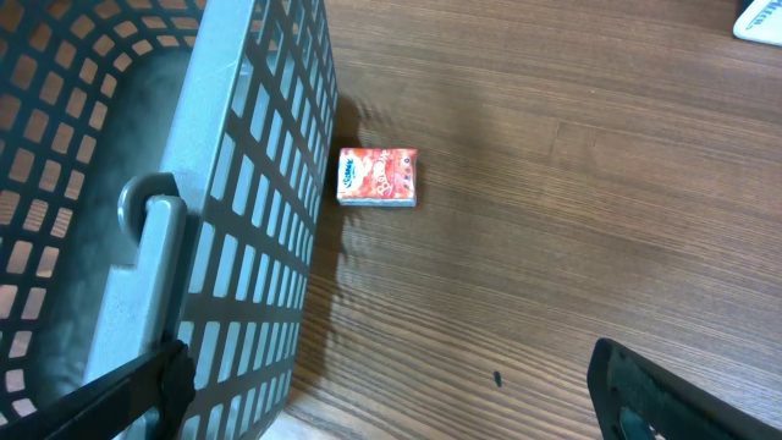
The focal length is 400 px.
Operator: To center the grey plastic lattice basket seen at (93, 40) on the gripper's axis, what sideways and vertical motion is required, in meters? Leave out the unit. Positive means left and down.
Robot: +0.280, -0.062
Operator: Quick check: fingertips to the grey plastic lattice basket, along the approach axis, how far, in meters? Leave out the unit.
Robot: 0.333
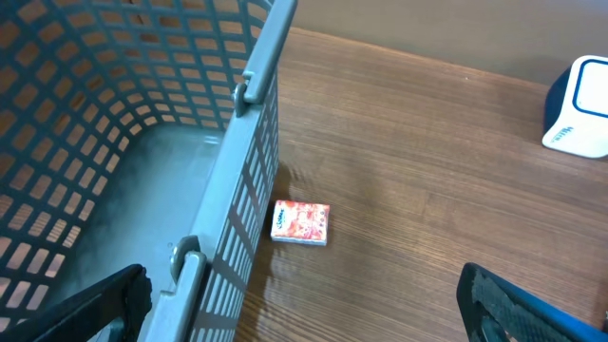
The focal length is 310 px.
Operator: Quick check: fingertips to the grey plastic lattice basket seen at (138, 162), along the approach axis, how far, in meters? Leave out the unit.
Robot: 0.342
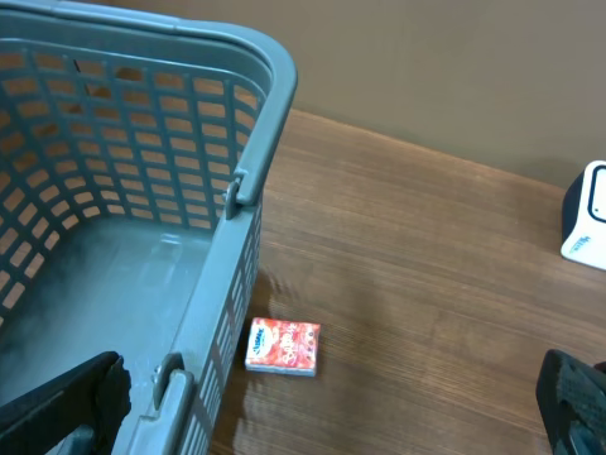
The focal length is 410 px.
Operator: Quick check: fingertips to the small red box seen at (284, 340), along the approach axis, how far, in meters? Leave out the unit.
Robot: 0.264
